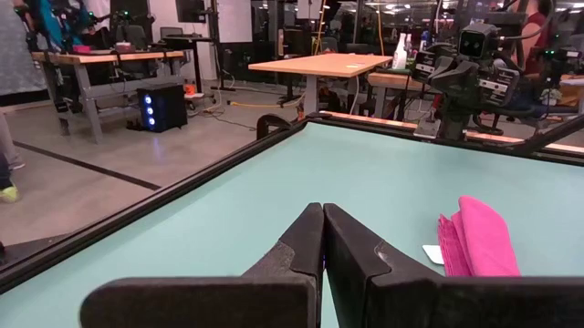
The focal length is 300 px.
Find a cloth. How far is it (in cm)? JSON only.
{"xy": [473, 233], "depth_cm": 35.3}
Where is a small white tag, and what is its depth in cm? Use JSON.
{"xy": [432, 251], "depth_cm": 36.8}
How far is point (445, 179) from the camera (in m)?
0.555
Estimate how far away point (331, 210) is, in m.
0.098
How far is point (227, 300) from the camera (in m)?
0.036
